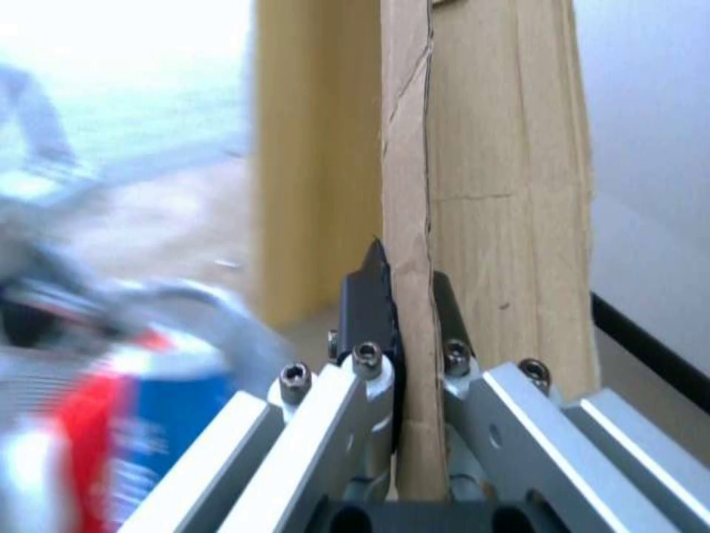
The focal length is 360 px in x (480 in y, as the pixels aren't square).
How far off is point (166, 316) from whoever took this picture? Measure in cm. 31.3 cm
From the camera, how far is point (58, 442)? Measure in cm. 23.4 cm
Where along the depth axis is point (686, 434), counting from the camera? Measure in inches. 24.1 in
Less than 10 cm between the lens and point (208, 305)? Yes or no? no
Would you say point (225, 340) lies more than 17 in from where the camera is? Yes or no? no
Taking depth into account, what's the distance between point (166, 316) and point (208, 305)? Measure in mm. 36 mm
